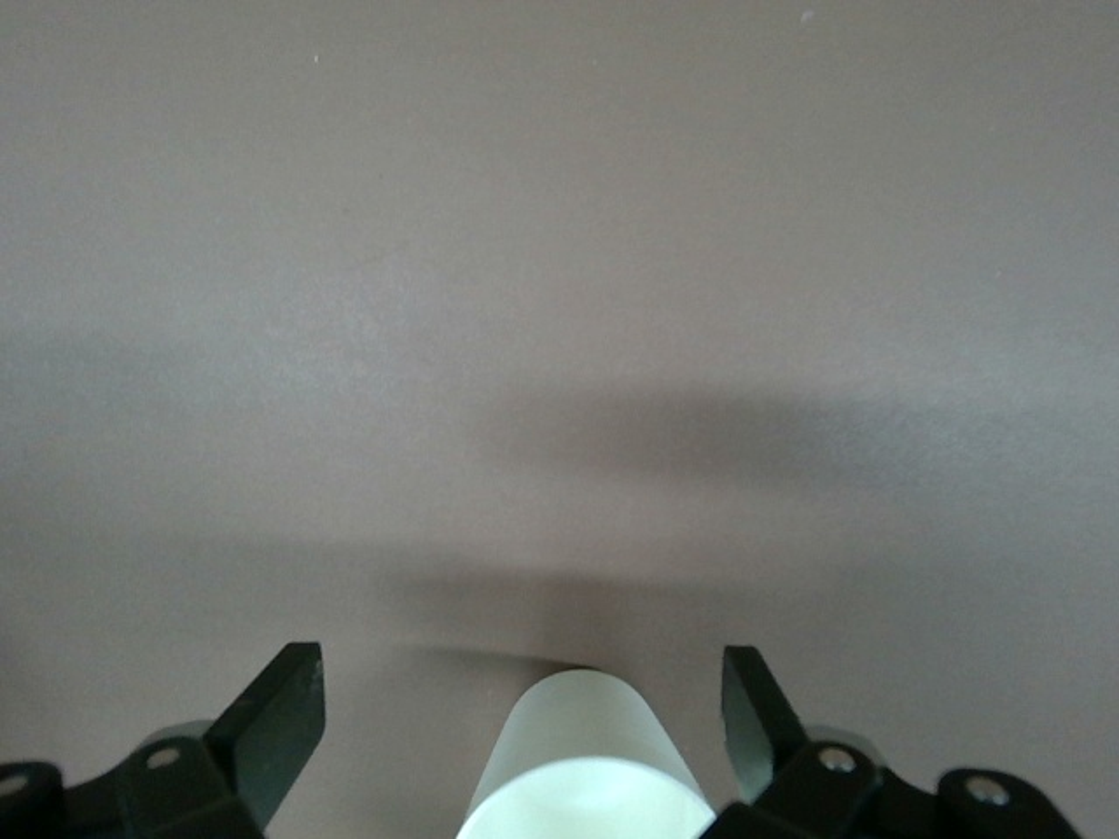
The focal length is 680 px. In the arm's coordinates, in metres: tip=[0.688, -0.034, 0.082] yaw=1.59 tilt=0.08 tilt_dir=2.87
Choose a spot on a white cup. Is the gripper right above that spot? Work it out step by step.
White cup: at (584, 764)
Where the gripper would land: (532, 595)
Gap right in the picture ≈ 0.016 m
Gap up in the picture ≈ -0.023 m
Picture right, in the arm's axes = (cos(yaw), sin(yaw)) = (cos(1.59), sin(1.59)) = (-0.019, 1.000)
Picture up, in the arm's axes = (-sin(yaw), cos(yaw)) = (-1.000, -0.019)
Move = gap right × picture right + gap up × picture up = 0.016 × (-0.019, 1.000) + (-0.023) × (-1.000, -0.019) = (0.023, 0.016) m
Target = tip + move = (0.688, -0.034) + (0.023, 0.016) = (0.711, -0.018) m
Distance to move = √(0.023² + 0.016²) = 0.028 m
Lined up (within 0.02 m)? 0.028 ≥ 0.02, so no
